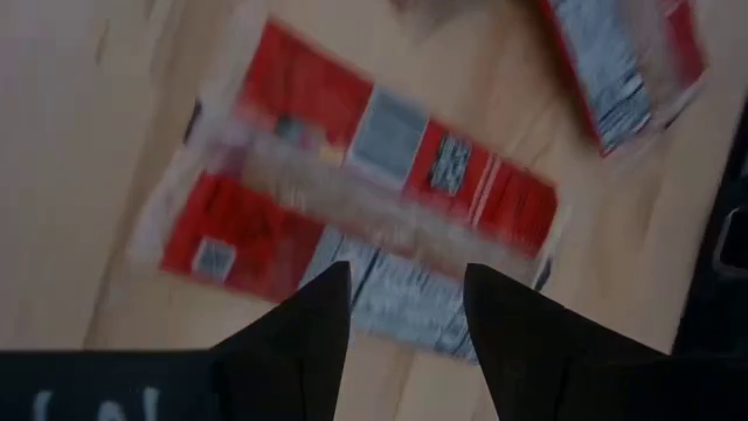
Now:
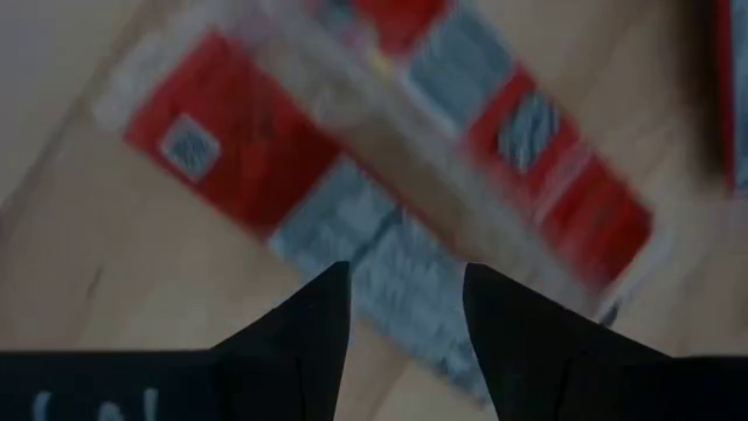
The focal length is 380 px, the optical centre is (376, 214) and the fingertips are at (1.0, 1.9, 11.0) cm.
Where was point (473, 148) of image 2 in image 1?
[414, 190]
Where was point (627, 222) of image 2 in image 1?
[538, 200]
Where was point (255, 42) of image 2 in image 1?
[236, 169]
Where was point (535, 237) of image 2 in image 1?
[477, 236]
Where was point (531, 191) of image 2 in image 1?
[464, 204]
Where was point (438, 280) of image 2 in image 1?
[419, 289]
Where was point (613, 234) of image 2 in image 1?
[530, 216]
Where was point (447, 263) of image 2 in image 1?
[422, 276]
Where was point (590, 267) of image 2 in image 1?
[522, 243]
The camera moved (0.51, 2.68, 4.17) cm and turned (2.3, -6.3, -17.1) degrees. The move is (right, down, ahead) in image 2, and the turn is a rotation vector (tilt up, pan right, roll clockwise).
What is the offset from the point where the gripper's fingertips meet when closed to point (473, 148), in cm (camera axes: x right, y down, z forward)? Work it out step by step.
Same point in image 1: (414, 190)
Lens distortion: small
Without the rotation = (414, 190) rotated by (-2.3, 6.3, 17.1) degrees = (459, 223)
Disparity in y = 223 - 148 = 75 px
Pixels from centre = 223 - 214 = 9 px
Depth = (focal length * move down - pixels from centre * move ahead) / disparity = (380 * 2.68 - 9 * 4.17) / 75 = (1018.4 - 37.53) / 75 = 980.87 / 75 = 13.1 cm
Right of the camera = (x - centre x) * depth / focal length = (473 - 376) * 13.1 / 380 = 3.3 cm
Down from the camera = (y - centre y) * depth / focal length = (148 - 214) * 13.1 / 380 = -2.3 cm
From the fingertips = (right, down, depth) - fingertips = (3.3, -2.3, 13.1) - (1.0, 1.9, 11.0) = (2.3, -4.2, 2.1) cm
Is that point where the fingertips would close? no
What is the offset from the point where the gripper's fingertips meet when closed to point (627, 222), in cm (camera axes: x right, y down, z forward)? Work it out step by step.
Same point in image 1: (538, 200)
Lens distortion: small
Without the rotation = (538, 200) rotated by (-2.3, 6.3, 17.1) degrees = (584, 272)
Disparity in y = 272 - 222 = 50 px
Pixels from centre = 272 - 214 = 58 px
Depth = (focal length * move down - pixels from centre * move ahead) / disparity = (380 * 2.68 - 58 * 4.17) / 50 = (1018.4 - 241.86) / 50 = 776.54 / 50 = 15.5 cm
Right of the camera = (x - centre x) * depth / focal length = (627 - 376) * 15.5 / 380 = 10.2 cm
Down from the camera = (y - centre y) * depth / focal length = (222 - 214) * 15.5 / 380 = 0.3 cm
From the fingertips = (right, down, depth) - fingertips = (10.2, 0.3, 15.5) - (1.0, 1.9, 11.0) = (9.2, -1.6, 4.5) cm
Is that point where the fingertips would close? no
